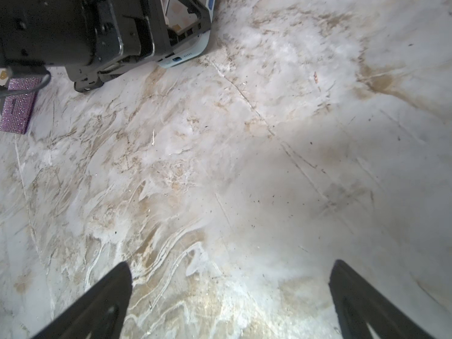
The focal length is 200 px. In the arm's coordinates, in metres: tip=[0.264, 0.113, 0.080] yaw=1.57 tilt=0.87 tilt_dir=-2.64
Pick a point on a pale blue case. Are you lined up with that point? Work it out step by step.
Pale blue case: at (193, 54)
Going straight down, the gripper lands at: (273, 250)
Offset right in the image ≈ -0.074 m
Offset up in the image ≈ 0.180 m
Image right, in the arm's axes = (cos(yaw), sin(yaw)) = (cos(1.57), sin(1.57)) = (0.001, 1.000)
Image up, in the arm's axes = (-sin(yaw), cos(yaw)) = (-1.000, 0.001)
Move = offset right × image right + offset up × image up = -0.074 × (0.001, 1.000) + 0.180 × (-1.000, 0.001) = (-0.180, -0.074) m
New position = tip + move = (0.264, 0.113) + (-0.180, -0.074) = (0.084, 0.039) m
Distance to move = √((-0.180)² + (-0.074)²) = 0.195 m
Lined up (within 0.02 m)? 0.195 ≥ 0.02, so no
